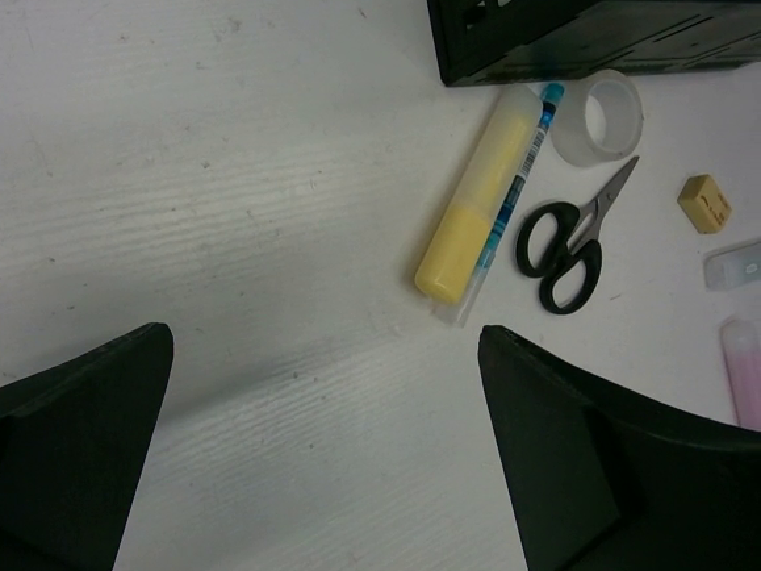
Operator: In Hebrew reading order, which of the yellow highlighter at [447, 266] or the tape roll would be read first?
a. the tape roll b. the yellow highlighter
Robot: a.
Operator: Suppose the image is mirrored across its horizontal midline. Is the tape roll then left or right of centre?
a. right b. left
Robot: a.
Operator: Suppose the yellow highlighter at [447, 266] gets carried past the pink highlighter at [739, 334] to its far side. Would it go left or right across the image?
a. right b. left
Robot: a.
